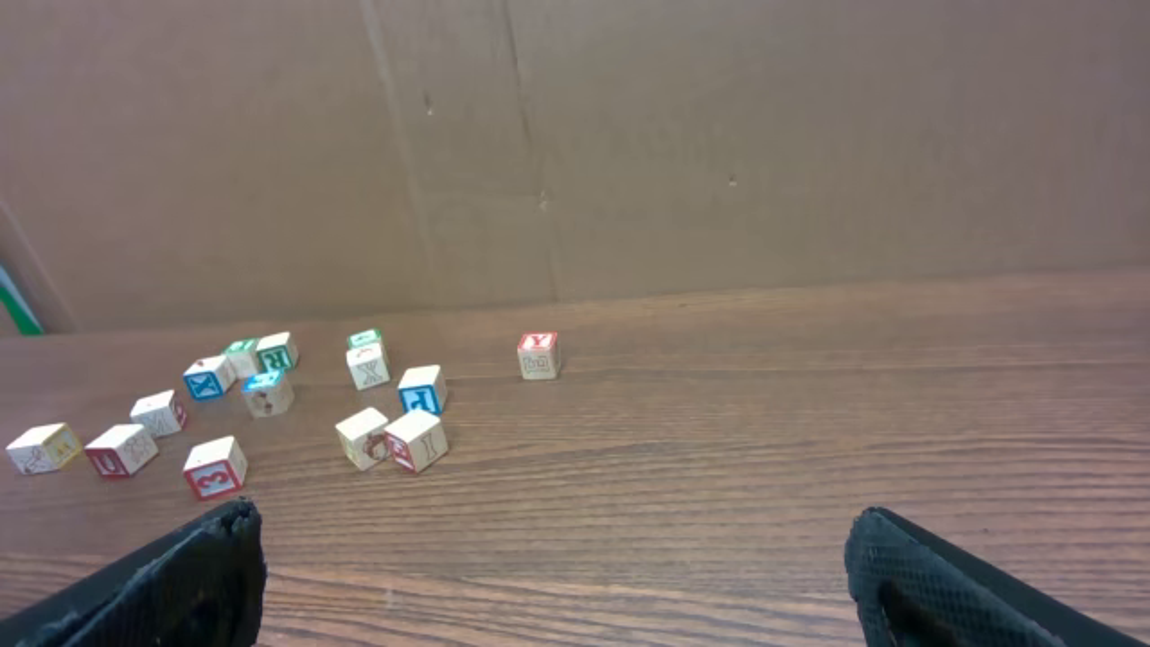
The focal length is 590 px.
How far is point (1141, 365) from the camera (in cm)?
40.2
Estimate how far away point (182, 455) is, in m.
0.486
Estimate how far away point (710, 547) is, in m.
0.319
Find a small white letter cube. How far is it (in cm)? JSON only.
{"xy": [362, 430], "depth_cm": 42.5}
